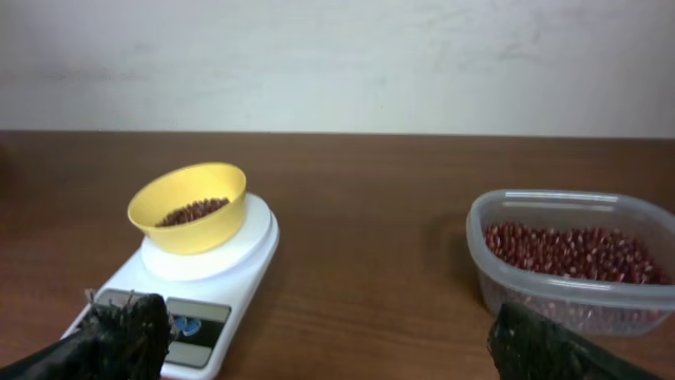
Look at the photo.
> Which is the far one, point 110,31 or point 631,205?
point 110,31
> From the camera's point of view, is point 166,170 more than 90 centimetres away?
No.
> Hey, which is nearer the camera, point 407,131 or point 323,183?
point 323,183
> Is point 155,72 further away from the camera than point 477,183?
Yes.
